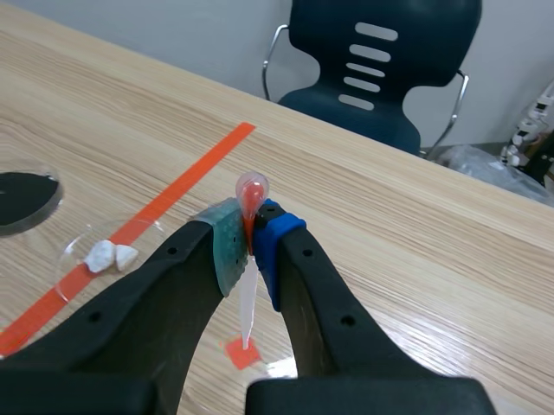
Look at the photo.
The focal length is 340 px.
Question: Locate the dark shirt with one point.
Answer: I can't tell, because I don't see any dark shirt.

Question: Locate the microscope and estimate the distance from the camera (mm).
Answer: I can't tell, because I don't see any microscope.

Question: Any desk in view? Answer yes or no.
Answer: Yes.

